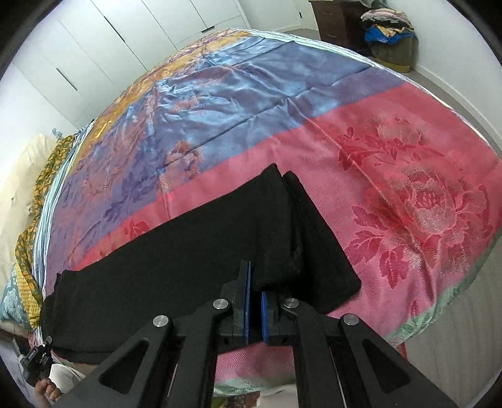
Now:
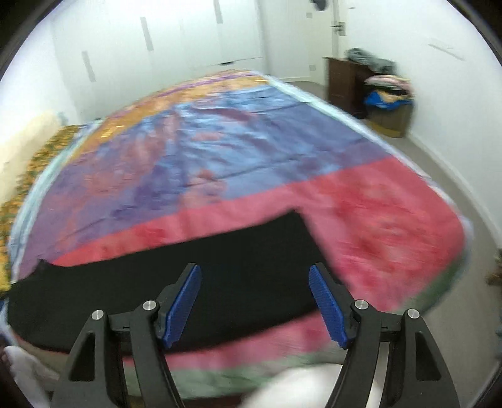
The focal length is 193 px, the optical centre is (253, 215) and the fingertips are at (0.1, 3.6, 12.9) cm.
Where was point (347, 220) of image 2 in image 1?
[358, 173]
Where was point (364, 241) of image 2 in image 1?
[386, 202]
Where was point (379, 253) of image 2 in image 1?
[410, 220]
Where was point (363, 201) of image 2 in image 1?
[378, 143]
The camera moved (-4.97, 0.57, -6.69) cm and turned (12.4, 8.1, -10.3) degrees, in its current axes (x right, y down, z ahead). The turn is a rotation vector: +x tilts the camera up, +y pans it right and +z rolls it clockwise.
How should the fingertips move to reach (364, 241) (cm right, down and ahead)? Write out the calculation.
Match in image 1: (386, 202)
Lens distortion: too large to triangulate
Depth by eye ≈ 21.2 cm
Right of the camera ≈ 13.9 cm
Down from the camera ≈ 3.2 cm
Offset = (right, down, depth) − fingertips = (13.9, 3.2, 21.2) − (0.1, 3.6, 12.9) = (13.8, -0.4, 8.3) cm
If I closed now, would that point be between the fingertips? no
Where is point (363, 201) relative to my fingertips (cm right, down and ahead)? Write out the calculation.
Match in image 1: (378, 143)
Lens distortion: too large to triangulate
Depth by eye ≈ 25.5 cm
Right of the camera ≈ 16.5 cm
Down from the camera ≈ -2.1 cm
Offset = (right, down, depth) − fingertips = (16.5, -2.1, 25.5) − (0.1, 3.6, 12.9) = (16.4, -5.7, 12.6) cm
If I closed now, would that point be between the fingertips? no
